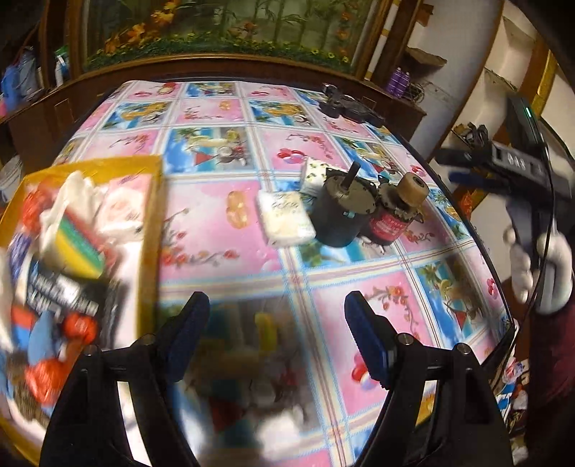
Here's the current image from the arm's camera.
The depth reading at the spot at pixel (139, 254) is 176 mm.
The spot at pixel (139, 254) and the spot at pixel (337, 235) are 192 mm apart.
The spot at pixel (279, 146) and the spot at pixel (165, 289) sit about 268 mm from each other.
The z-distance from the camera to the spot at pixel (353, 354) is 167 mm.
